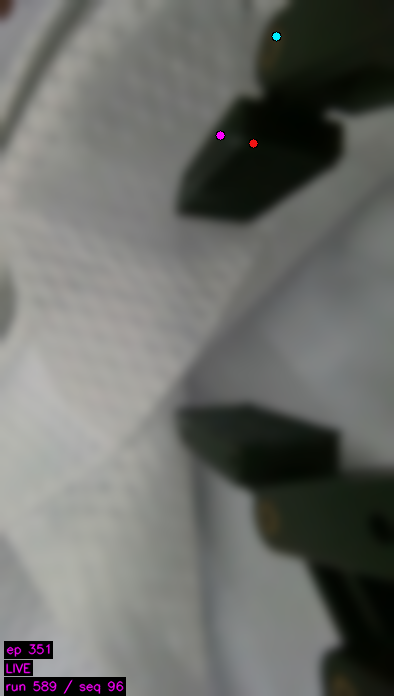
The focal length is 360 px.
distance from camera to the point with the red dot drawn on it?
Roughly 7.1 cm
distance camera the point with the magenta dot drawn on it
Roughly 7.7 cm
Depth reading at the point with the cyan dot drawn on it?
Roughly 6.5 cm
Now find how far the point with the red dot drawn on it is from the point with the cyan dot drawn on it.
Roughly 1.8 cm
